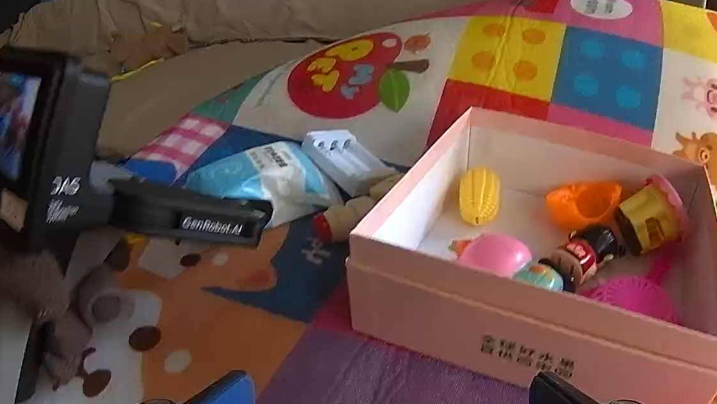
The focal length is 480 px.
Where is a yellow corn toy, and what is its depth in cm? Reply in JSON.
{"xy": [480, 195], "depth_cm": 34.9}
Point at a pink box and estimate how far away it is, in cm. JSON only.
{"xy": [538, 323], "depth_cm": 21.3}
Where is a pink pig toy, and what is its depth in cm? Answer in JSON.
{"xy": [496, 256], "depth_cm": 27.0}
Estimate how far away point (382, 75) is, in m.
0.435
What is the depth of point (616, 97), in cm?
37.9
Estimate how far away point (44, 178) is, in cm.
12.9
